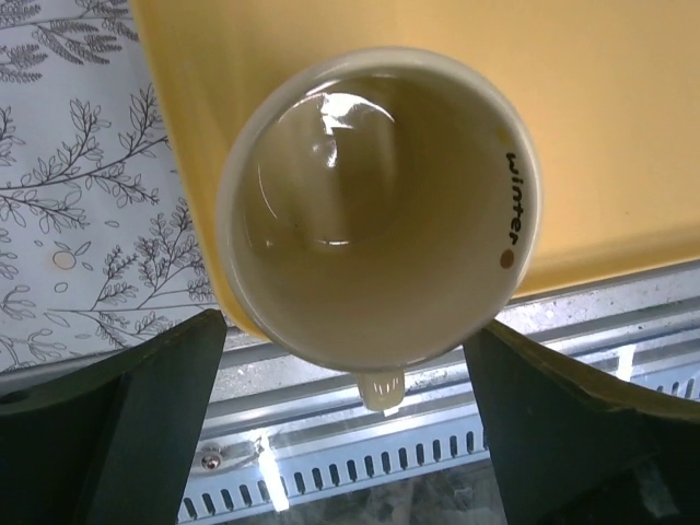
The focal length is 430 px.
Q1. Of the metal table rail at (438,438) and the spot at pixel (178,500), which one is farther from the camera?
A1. The metal table rail at (438,438).

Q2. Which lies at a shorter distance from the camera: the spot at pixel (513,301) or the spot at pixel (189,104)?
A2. The spot at pixel (189,104).

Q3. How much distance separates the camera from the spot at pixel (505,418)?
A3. 11 cm.

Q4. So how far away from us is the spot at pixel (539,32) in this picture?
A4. 18 cm.

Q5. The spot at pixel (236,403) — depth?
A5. 23 cm.

